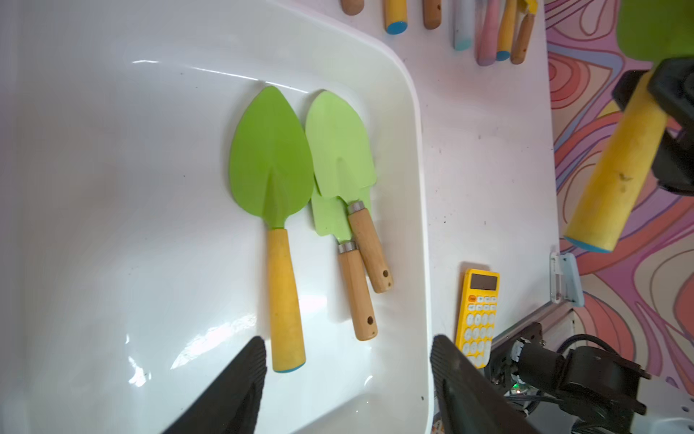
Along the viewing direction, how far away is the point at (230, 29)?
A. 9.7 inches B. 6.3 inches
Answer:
B
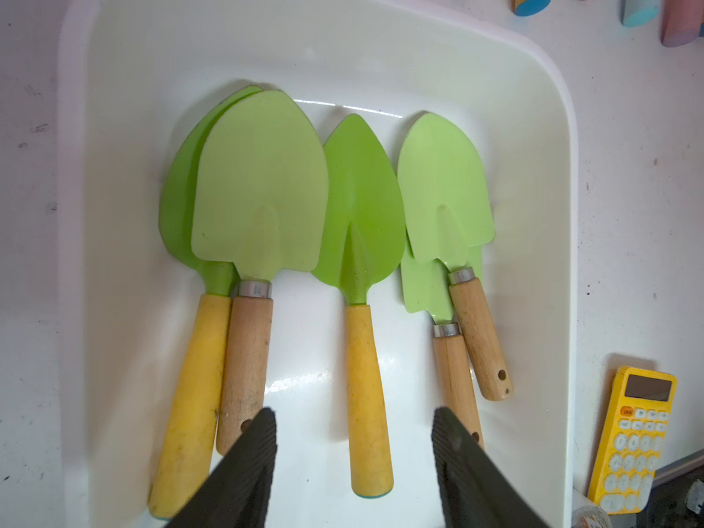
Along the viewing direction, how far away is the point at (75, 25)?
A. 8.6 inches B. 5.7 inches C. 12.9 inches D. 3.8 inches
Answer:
D
